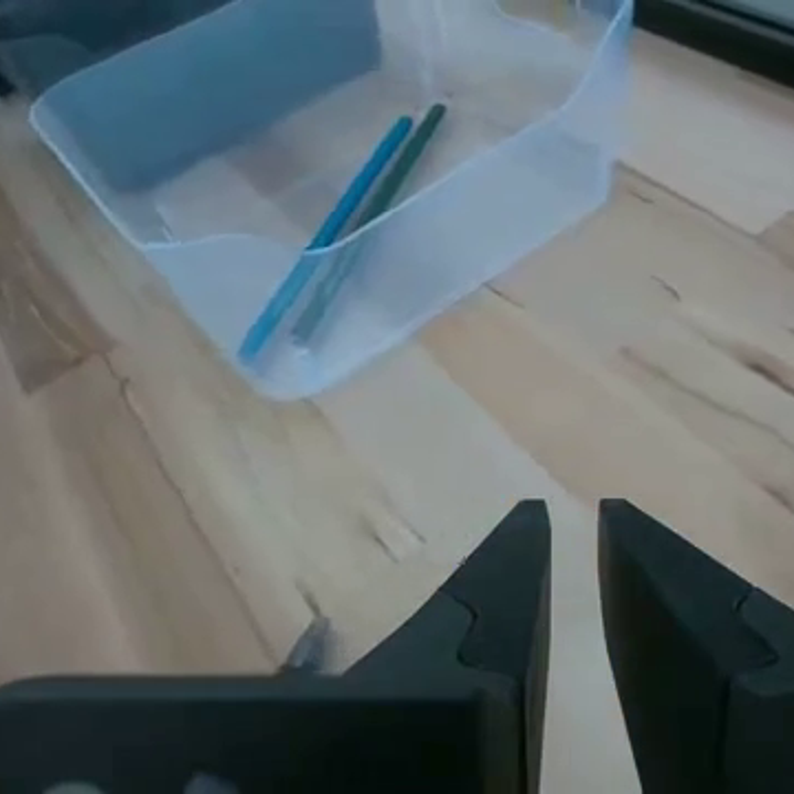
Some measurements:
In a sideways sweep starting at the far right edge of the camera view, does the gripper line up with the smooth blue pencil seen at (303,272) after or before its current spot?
after
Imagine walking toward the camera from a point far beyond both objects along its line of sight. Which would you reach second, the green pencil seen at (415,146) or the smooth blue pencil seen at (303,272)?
the smooth blue pencil
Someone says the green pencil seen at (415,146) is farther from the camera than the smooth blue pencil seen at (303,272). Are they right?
yes
